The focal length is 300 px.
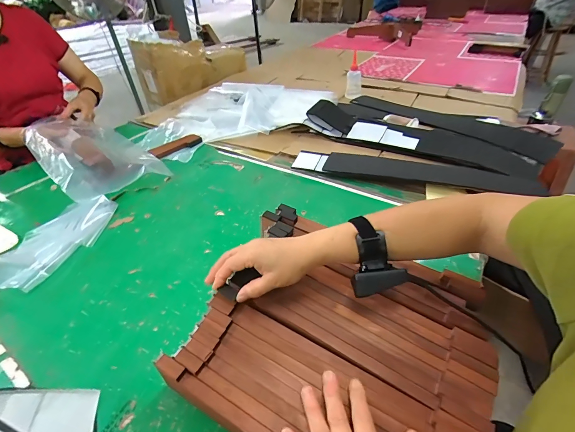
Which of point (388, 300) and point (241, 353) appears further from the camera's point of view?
point (388, 300)

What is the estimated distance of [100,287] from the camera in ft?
1.78

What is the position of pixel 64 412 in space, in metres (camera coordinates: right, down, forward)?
(-0.249, 0.219, 0.332)

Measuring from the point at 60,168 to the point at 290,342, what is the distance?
0.76m

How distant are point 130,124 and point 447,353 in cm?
119.8

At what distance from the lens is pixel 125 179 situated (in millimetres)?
772

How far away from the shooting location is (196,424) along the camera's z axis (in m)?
0.37

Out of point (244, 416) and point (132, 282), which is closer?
point (244, 416)

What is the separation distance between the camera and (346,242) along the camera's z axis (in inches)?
15.22

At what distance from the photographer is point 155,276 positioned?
556 mm

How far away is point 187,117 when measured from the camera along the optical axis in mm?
1079

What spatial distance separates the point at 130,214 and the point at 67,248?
0.465ft

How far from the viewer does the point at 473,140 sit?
2.786 feet

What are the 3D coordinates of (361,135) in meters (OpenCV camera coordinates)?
(0.226, -0.245, 0.913)

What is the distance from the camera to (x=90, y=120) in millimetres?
957

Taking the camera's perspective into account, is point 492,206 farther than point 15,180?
No

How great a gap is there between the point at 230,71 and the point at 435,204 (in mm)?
1493

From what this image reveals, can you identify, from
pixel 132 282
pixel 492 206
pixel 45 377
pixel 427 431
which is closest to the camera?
pixel 427 431

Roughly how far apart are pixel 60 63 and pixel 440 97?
139.6cm

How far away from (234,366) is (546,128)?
1.03m

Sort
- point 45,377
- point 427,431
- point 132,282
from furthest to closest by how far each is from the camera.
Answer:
point 132,282
point 45,377
point 427,431

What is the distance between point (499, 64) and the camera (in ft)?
4.72

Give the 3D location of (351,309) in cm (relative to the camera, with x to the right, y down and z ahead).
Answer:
(9.0, 13.2, 42.1)
